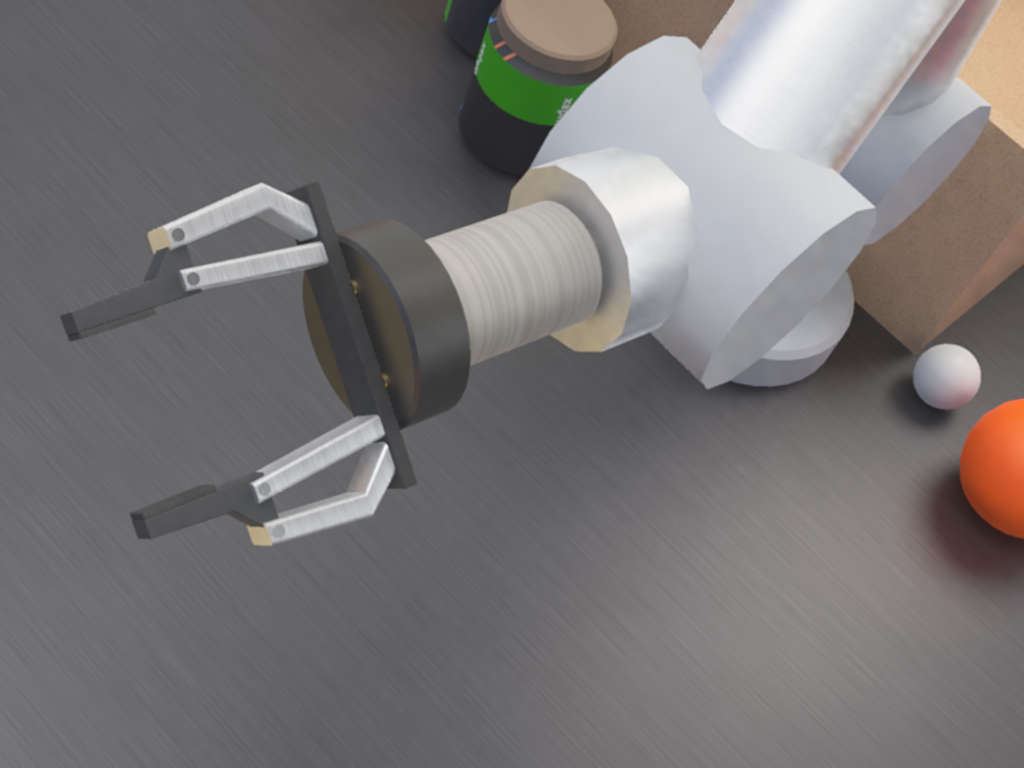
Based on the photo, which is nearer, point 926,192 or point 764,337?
point 764,337

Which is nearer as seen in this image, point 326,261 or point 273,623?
point 326,261

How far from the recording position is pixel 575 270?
0.594 meters

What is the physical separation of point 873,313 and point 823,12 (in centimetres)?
43.7

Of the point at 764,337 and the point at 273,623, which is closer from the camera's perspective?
the point at 764,337

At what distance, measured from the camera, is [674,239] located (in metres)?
0.603

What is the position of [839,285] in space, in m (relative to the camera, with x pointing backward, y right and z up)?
(-0.988, 0.200, 0.060)

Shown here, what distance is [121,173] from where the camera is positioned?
3.079ft

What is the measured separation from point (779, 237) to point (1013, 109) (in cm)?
65.9

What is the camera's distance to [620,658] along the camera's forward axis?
839 millimetres

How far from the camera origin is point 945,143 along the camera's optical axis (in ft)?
2.730

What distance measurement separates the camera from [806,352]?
952 mm

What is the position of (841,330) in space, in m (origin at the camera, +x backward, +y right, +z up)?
(-0.969, 0.197, 0.032)

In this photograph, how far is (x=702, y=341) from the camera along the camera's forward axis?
24.32 inches

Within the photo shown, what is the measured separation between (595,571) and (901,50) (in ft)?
1.142

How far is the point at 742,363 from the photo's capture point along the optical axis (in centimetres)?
66.9

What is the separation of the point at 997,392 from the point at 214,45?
53.9 cm
